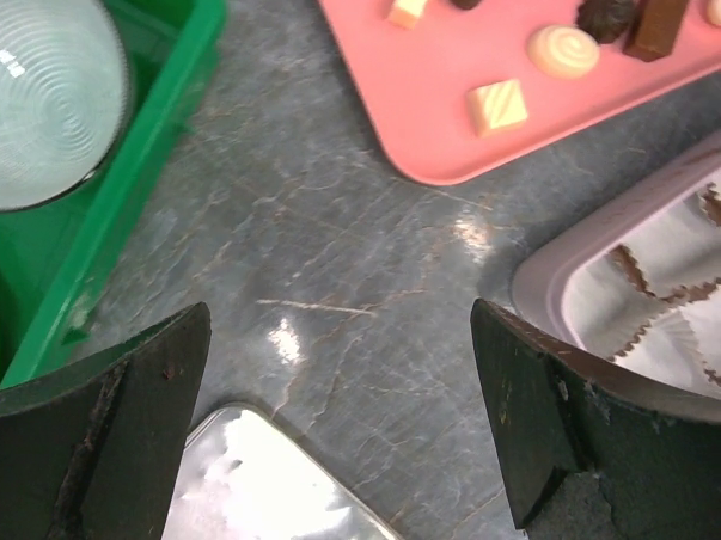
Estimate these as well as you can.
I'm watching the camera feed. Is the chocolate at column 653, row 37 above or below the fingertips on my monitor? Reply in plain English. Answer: The chocolate at column 653, row 37 appears above the fingertips in the photo.
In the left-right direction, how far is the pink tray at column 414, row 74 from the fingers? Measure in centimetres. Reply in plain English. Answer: My estimate is 4.0 centimeters right.
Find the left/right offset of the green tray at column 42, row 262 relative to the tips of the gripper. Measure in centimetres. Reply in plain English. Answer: 16.6 centimeters left to line up with the green tray at column 42, row 262.
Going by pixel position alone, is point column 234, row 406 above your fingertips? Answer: No.
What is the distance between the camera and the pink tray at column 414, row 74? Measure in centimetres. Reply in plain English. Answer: Close to 25.9 centimeters.
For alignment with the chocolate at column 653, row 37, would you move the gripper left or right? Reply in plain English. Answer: Easy: right.
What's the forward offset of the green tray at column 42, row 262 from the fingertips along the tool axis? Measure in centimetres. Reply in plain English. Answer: Looks like 8.1 centimeters.
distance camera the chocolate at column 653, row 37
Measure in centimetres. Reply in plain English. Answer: Roughly 25.0 centimeters from the viewpoint.
